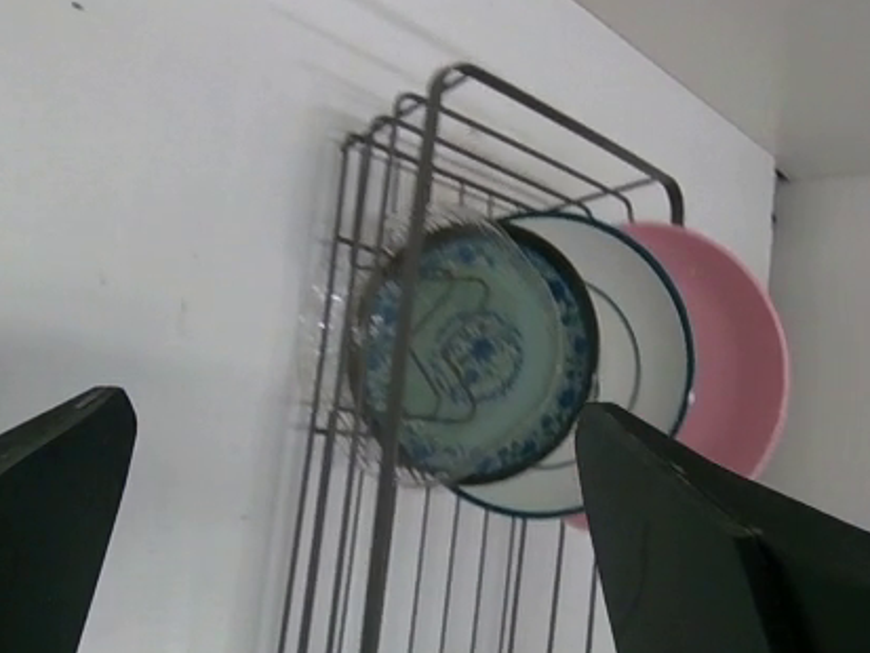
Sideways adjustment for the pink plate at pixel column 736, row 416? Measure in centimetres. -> It's 21.2 centimetres to the right.
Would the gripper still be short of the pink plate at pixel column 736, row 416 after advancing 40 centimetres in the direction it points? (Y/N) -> N
